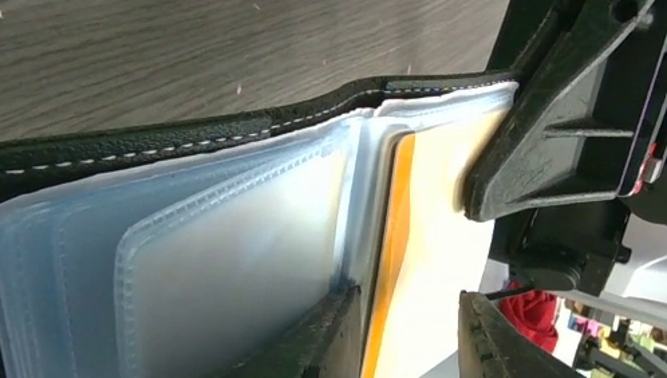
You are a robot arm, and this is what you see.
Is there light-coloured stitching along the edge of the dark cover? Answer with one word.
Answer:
Yes
how much further is the spot at <595, 83> than the holder @ <115, 154> from the cam
Use inches. Tell me briefly.
Answer:
It's 3.5 inches deeper.
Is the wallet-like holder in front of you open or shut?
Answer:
The holder is open, with its clear plastic sleeves showing.
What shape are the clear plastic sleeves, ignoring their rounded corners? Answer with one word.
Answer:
Rectangular
